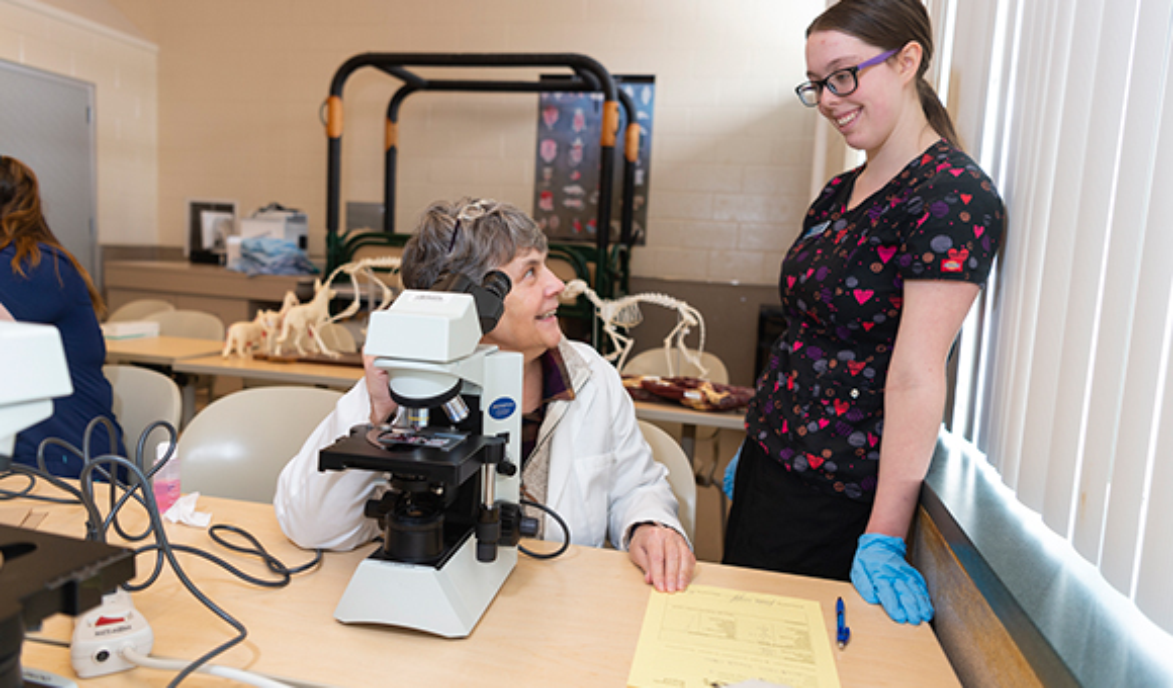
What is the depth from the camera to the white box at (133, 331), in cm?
337.5
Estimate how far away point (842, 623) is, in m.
0.97
